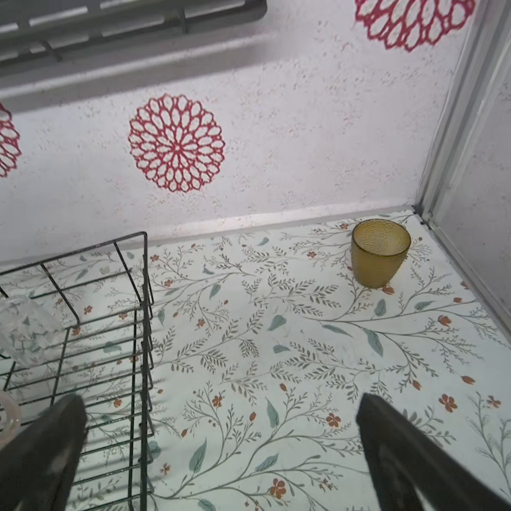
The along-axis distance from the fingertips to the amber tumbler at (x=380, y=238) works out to 324 mm.
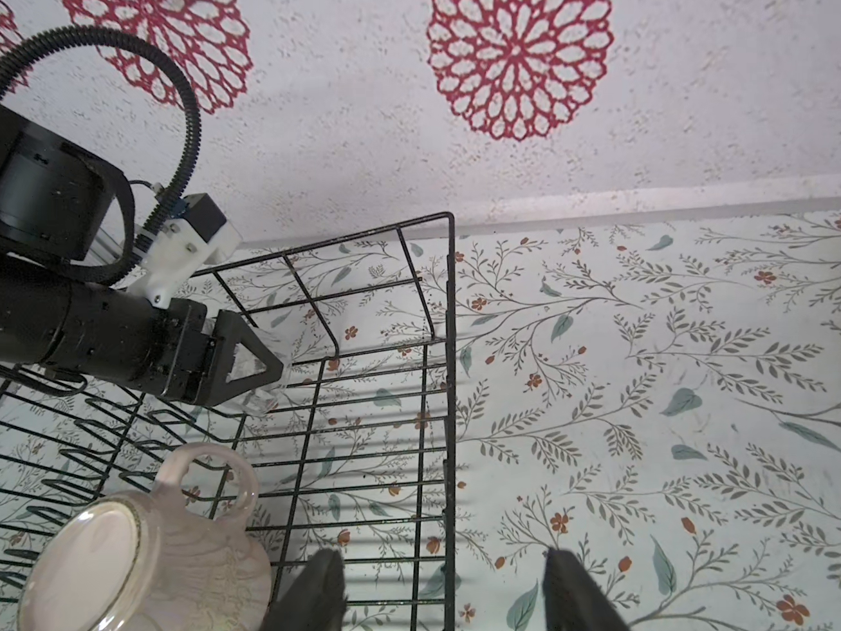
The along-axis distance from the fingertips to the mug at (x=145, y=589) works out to 84 mm.
